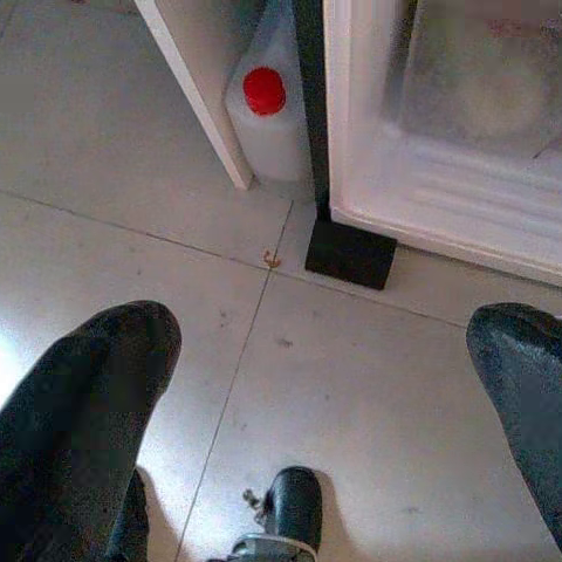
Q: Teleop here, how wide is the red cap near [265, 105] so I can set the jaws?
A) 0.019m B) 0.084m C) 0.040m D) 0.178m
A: C
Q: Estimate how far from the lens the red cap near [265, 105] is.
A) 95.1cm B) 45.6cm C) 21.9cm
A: B
